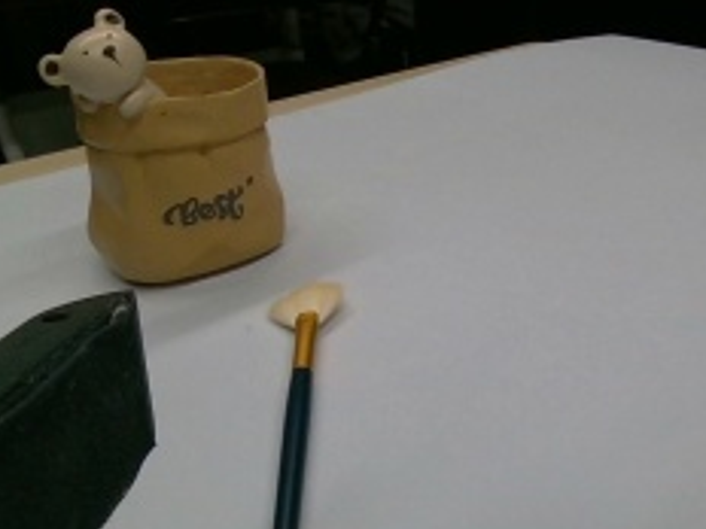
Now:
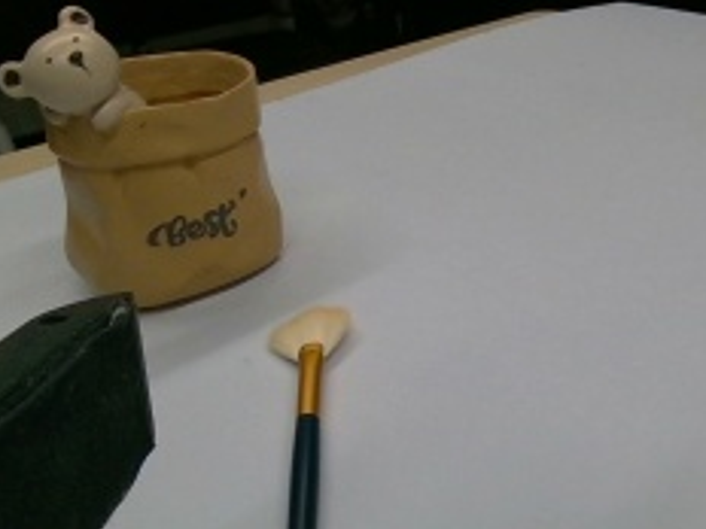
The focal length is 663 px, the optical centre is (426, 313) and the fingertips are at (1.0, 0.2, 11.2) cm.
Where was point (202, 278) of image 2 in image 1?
[211, 256]
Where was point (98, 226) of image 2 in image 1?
[119, 204]
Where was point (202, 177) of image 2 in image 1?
[215, 164]
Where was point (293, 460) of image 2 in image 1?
[285, 414]
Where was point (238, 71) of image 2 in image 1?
[249, 74]
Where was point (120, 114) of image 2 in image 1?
[144, 103]
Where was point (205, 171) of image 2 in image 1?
[218, 158]
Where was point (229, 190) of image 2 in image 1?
[238, 176]
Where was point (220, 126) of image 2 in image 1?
[232, 118]
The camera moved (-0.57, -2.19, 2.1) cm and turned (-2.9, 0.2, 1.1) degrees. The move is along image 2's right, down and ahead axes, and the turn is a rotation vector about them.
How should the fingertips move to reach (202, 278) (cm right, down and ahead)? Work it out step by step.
Match in image 1: (211, 256)
Lens distortion: small
Without the rotation = (211, 256) rotated by (2.9, -0.2, -1.1) degrees = (206, 226)
Disparity in y = 226 - 278 = -52 px
Pixels from centre = 226 - 313 = -87 px
Depth = (focal length · move down - pixels from centre · move ahead) / disparity = (663 · (-2.19) - (-87) · 2.1) / (-52) = (-1451.97 - (-182.7)) / (-52) = -1269.27 / (-52) = 24.4 cm
Right of the camera = (x - centre x) · depth / focal length = (202 - 426) · 24.4 / 663 = -8.2 cm
Down from the camera = (y - centre y) · depth / focal length = (278 - 313) · 24.4 / 663 = -1.3 cm
From the fingertips = (right, down, depth) - fingertips = (-8.2, -1.3, 24.4) - (1.0, 0.2, 11.2) = (-9.2, -1.5, 13.2) cm
Would closing now pinch that exact spot? no
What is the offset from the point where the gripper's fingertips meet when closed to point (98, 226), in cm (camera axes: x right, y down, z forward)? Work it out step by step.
Match in image 1: (119, 204)
Lens distortion: small
Without the rotation = (119, 204) rotated by (2.9, -0.2, -1.1) degrees = (111, 175)
Disparity in y = 175 - 226 = -51 px
Pixels from centre = 175 - 313 = -138 px
Depth = (focal length · move down - pixels from centre · move ahead) / disparity = (663 · (-2.19) - (-138) · 2.1) / (-51) = (-1451.97 - (-289.8)) / (-51) = -1162.17 / (-51) = 22.8 cm
Right of the camera = (x - centre x) · depth / focal length = (98 - 426) · 22.8 / 663 = -11.3 cm
Down from the camera = (y - centre y) · depth / focal length = (226 - 313) · 22.8 / 663 = -3.0 cm
From the fingertips = (right, down, depth) - fingertips = (-11.3, -3.0, 22.8) - (1.0, 0.2, 11.2) = (-12.3, -3.2, 11.6) cm
Would closing now pinch that exact spot? no
